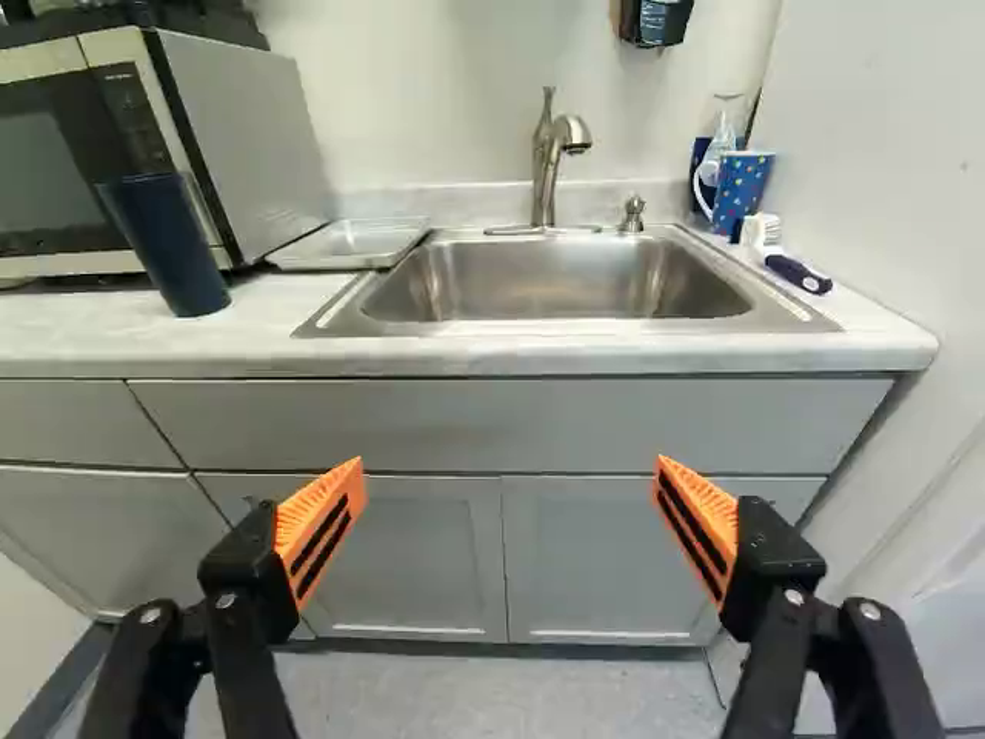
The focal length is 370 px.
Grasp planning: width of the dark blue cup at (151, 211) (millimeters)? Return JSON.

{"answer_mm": 76}

